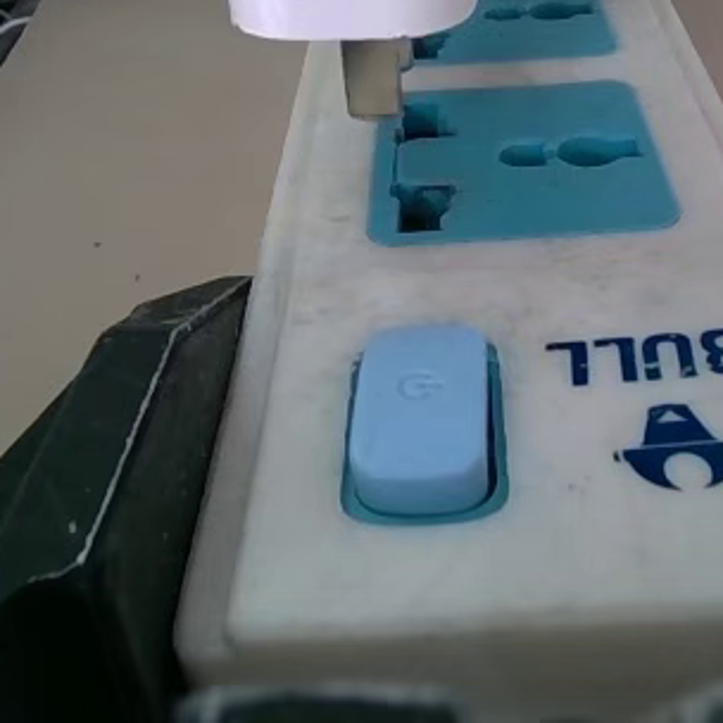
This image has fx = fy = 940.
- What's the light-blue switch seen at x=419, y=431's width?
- 11 mm.
